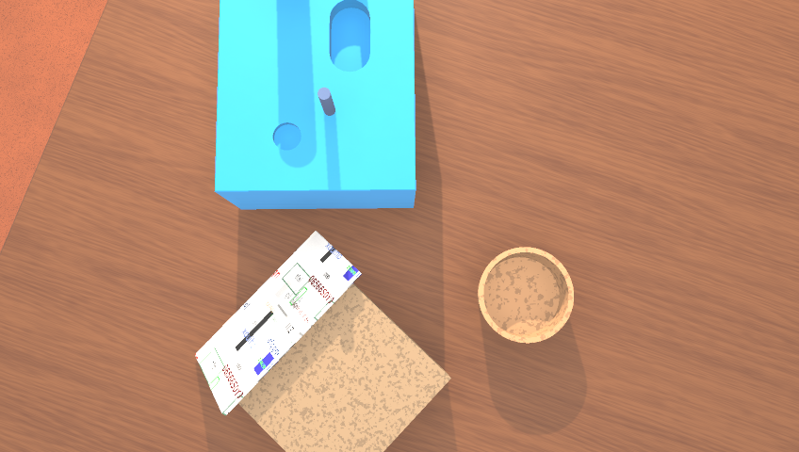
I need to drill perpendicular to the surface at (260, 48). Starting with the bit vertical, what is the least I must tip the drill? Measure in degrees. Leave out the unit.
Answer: 0
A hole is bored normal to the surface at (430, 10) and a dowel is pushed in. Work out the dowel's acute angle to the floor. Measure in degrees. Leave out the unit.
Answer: 90
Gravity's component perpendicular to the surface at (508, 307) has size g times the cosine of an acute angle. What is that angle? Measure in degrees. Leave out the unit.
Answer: 0
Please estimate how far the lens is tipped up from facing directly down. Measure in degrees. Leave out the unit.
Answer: 7
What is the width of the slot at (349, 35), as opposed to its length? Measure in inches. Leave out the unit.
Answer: 1
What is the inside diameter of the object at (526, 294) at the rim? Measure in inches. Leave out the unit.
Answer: 2
